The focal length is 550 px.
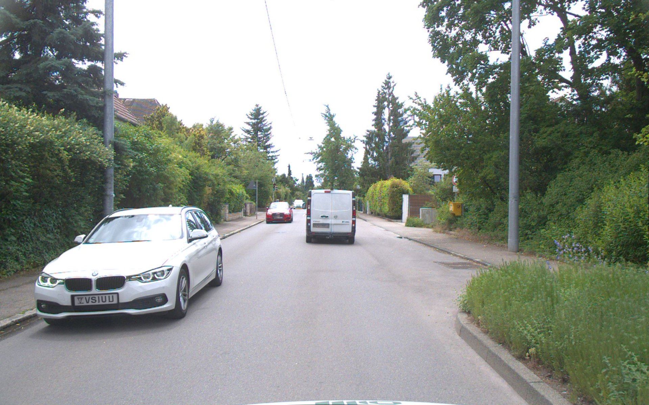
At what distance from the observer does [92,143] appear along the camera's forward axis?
13115 mm

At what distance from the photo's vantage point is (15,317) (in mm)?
7423

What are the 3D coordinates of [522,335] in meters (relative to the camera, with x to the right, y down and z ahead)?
(1.76, 1.19, 4.99)

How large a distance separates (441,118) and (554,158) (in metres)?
5.28

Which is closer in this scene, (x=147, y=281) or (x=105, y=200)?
(x=147, y=281)

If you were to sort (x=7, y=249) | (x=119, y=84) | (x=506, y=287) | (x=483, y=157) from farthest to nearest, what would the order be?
(x=483, y=157), (x=119, y=84), (x=7, y=249), (x=506, y=287)

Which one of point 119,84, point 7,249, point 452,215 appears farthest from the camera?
point 452,215

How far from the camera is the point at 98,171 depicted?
14.5 m

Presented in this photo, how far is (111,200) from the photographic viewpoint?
49.3 ft

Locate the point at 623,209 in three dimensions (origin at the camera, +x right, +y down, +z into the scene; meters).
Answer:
(6.12, 0.21, 11.38)

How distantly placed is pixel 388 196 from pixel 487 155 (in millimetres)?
21596

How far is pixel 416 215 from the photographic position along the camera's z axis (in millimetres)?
42088

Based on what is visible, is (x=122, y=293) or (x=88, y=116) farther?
(x=88, y=116)

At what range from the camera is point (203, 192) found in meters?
27.5

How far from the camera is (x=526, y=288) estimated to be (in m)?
5.89

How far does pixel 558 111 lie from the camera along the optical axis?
18354 mm

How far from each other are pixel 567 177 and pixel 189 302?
12.5m

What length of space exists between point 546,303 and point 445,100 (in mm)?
19226

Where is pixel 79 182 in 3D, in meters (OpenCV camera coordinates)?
(-6.23, -0.39, 13.56)

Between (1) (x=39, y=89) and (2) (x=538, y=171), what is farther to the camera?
(2) (x=538, y=171)

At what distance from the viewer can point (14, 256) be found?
1086 cm

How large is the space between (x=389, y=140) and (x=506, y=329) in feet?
197

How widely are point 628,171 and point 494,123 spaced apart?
8491mm
